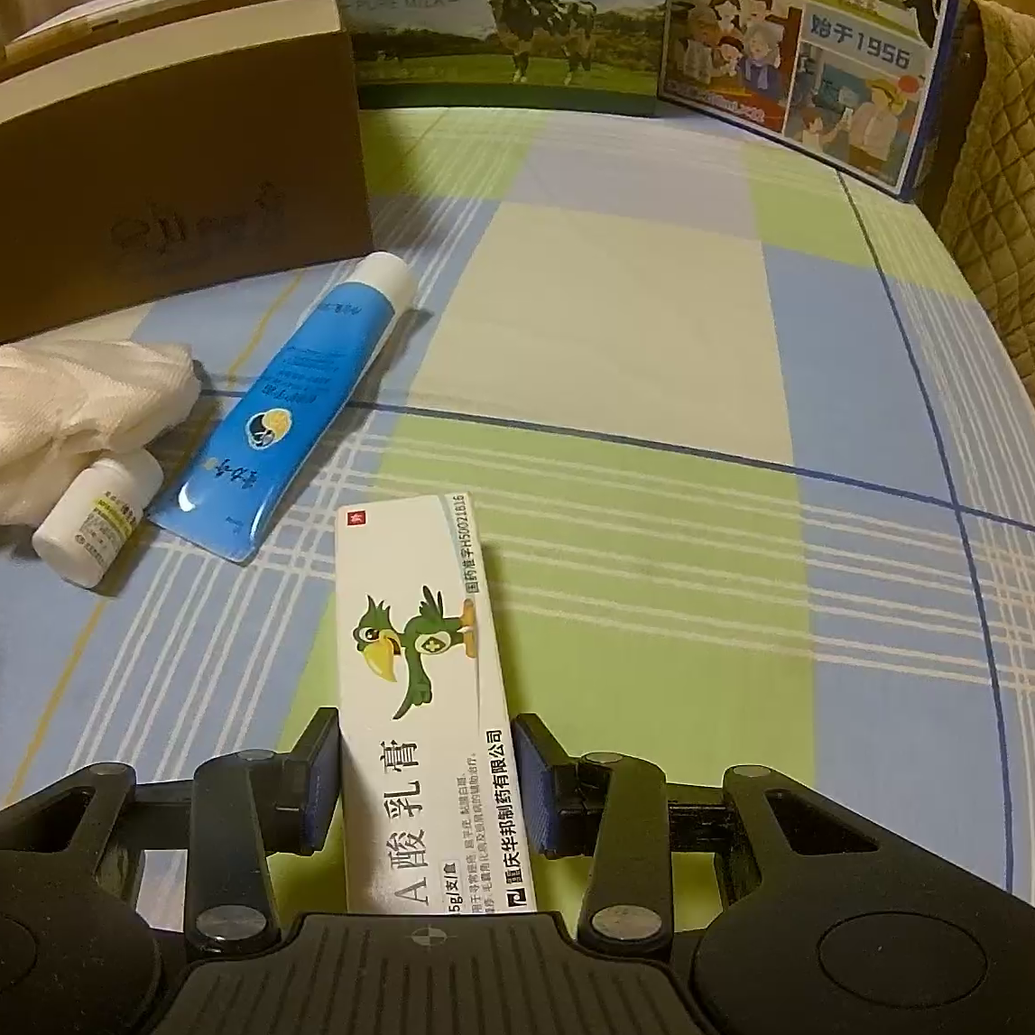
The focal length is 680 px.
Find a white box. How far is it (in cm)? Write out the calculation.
Location: (431, 791)
Edges: (340, 716), (504, 701)
Apparent size = √((504 - 340)² + (716 - 701)²) = 165 px
Real size ≈ 3.4 cm
Distance from the camera = focal length · real size / apparent size = 680 · 3.4 / 165 = 14.0 cm
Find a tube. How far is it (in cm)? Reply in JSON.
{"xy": [221, 502], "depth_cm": 22.4}
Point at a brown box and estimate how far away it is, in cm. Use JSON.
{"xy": [186, 147], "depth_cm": 24.1}
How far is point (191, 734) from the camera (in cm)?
18.2
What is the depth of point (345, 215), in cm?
28.8
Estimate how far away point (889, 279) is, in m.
0.292
